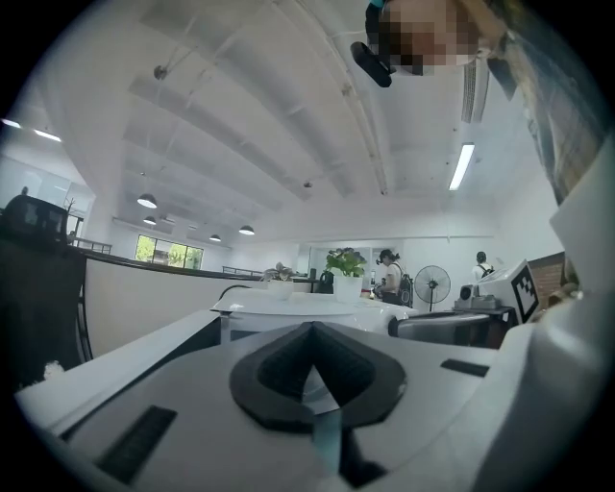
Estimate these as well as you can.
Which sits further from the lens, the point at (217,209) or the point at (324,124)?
The point at (217,209) is the farther one.
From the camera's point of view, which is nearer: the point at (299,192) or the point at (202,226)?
The point at (299,192) is closest.
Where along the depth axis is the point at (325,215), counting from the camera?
Its depth is about 4.35 metres.
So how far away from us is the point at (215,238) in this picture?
About 5.54 metres from the camera.
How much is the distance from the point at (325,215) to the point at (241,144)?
I get 2.94 metres.
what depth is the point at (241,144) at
Estimated at 2.69 metres.
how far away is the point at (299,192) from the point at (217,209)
I'd say 3.15 metres.
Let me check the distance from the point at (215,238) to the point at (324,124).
It comes to 5.76 metres.
